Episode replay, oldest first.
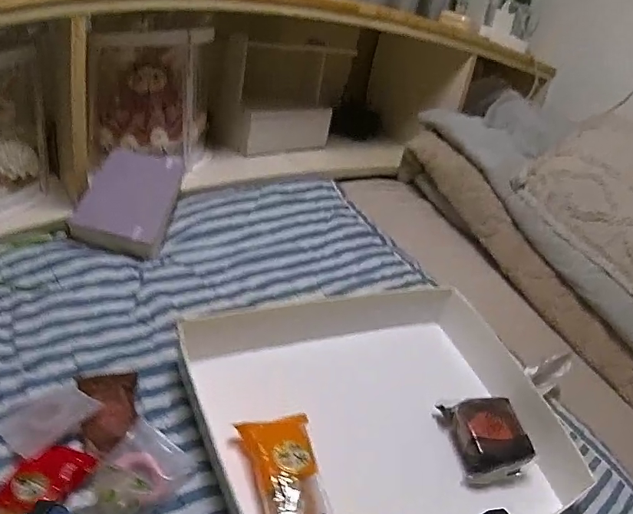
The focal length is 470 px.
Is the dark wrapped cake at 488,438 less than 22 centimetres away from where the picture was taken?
No.
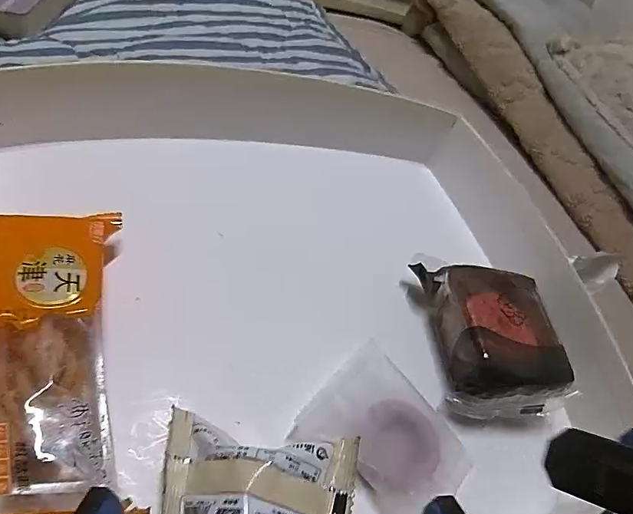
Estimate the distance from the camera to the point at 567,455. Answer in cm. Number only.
13.8
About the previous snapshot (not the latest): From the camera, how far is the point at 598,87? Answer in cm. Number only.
93.9
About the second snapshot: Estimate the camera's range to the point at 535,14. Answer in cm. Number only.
49.1
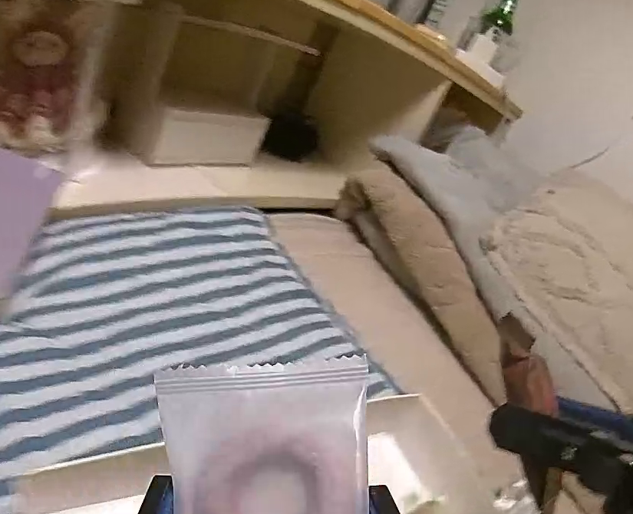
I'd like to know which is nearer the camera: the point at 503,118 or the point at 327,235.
point at 327,235
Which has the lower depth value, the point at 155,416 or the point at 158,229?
point at 155,416
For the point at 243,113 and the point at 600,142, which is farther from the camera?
point at 600,142
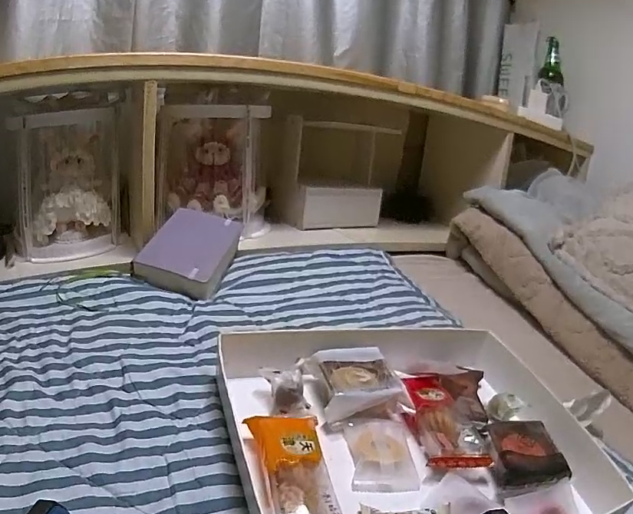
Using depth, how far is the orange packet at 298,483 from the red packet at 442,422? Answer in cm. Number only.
15.2
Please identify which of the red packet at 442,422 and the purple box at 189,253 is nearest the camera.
red packet
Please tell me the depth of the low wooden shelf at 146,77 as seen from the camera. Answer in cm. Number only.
55.3
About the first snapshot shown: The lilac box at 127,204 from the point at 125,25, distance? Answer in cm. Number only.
25.3
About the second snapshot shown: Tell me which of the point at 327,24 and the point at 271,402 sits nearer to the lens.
point at 271,402
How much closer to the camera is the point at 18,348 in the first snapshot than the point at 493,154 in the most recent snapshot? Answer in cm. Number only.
55.2
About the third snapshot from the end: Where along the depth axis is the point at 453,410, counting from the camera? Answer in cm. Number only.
20.0
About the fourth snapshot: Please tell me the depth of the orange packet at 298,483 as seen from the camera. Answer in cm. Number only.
30.1
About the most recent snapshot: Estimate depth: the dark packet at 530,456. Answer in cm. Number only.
35.5
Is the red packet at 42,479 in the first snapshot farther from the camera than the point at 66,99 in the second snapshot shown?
Yes.
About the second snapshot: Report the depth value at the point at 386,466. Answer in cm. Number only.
18.2
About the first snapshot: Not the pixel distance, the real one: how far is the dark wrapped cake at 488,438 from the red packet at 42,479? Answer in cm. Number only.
37.9
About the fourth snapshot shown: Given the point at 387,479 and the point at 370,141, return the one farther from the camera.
point at 370,141
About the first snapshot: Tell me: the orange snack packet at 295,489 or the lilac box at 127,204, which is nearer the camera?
orange snack packet
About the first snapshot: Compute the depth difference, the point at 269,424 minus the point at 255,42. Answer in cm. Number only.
-36.4
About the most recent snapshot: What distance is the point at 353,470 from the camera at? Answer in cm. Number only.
35.3
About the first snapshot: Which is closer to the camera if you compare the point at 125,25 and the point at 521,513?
point at 521,513
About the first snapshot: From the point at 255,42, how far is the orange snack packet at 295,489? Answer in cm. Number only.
67.2
